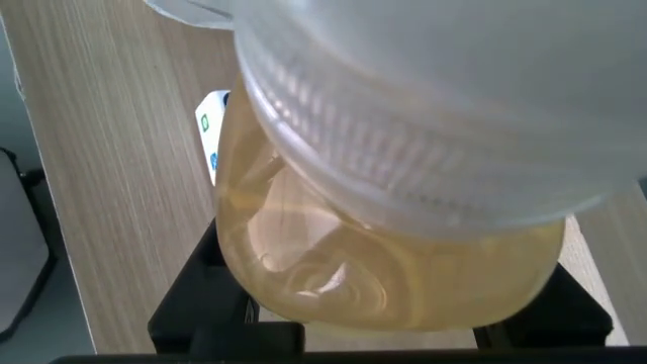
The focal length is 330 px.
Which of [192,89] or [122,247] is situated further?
[192,89]

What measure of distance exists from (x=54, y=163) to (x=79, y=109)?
0.059 m

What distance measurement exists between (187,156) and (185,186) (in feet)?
0.116

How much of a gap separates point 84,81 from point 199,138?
0.123 metres

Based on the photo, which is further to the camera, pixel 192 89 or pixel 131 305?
pixel 192 89

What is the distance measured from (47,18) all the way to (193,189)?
8.69 inches

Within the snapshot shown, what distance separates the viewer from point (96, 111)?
1.087 ft

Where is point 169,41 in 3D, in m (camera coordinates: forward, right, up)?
(0.394, -0.183, 0.166)

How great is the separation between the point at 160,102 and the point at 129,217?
5.22 inches

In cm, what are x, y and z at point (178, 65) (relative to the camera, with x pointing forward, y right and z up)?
(39.2, -17.1, 13.8)

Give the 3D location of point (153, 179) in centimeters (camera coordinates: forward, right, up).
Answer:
(34.4, -17.6, 0.1)

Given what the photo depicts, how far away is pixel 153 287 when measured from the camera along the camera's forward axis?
31.9cm

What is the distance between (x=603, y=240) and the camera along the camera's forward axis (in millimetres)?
291

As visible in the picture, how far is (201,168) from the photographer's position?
37.5 cm

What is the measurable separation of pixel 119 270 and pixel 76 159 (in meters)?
0.114

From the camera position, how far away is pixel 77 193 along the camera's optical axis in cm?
30.5

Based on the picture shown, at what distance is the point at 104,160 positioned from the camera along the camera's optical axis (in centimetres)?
32.4

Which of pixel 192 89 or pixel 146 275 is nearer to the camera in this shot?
pixel 146 275

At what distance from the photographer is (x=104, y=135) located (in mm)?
330

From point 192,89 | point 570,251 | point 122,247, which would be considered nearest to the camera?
point 570,251

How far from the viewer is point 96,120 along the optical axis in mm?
329

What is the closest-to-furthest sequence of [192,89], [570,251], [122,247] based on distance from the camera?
[570,251], [122,247], [192,89]

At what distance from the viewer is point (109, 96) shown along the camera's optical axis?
0.342 metres
